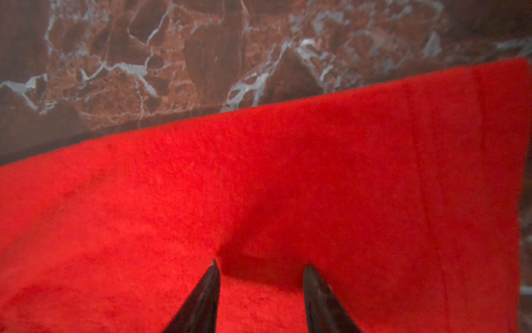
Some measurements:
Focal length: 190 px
In the gripper's camera frame, the direction toward the red cloth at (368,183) is up.
Measured sideways from the fingers, the position of the red cloth is 4.9 cm to the right.
The fingertips would draw level with the red cloth after a forward move of 0.9 cm.
